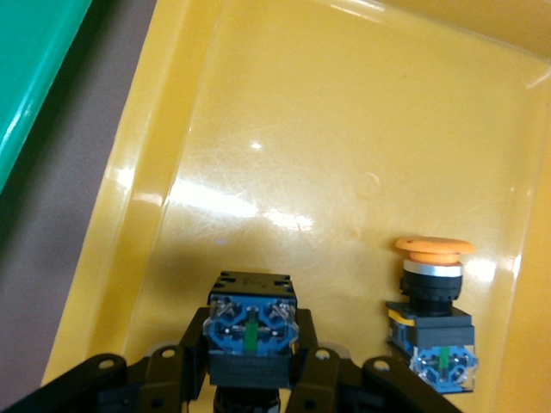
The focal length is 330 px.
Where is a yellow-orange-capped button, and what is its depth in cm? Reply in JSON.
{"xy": [427, 249], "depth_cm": 17.3}
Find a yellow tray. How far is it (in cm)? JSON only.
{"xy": [295, 135], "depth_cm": 19.2}
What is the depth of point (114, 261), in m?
0.149
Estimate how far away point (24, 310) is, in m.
0.168
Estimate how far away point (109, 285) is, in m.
0.149
